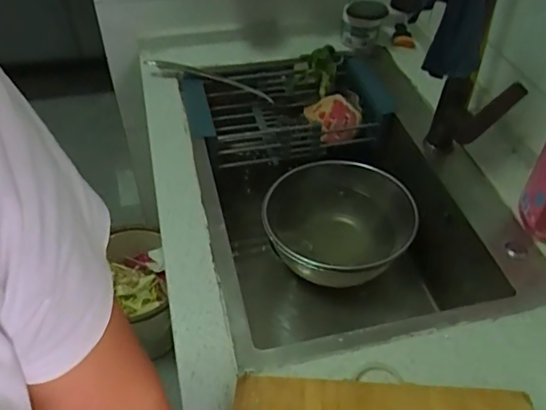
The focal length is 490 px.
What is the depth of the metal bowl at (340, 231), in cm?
88.3
